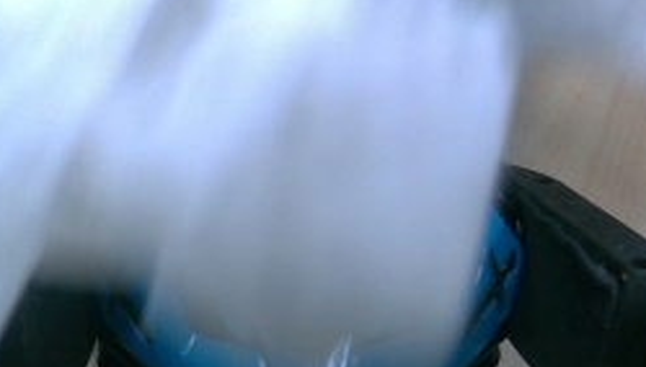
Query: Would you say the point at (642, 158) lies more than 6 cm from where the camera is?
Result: Yes.
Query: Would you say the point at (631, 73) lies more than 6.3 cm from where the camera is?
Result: Yes.
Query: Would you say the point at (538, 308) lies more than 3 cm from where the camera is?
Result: Yes.
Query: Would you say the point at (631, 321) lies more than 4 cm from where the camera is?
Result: Yes.
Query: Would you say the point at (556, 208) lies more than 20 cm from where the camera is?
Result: No.
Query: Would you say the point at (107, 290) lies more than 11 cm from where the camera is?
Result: No.
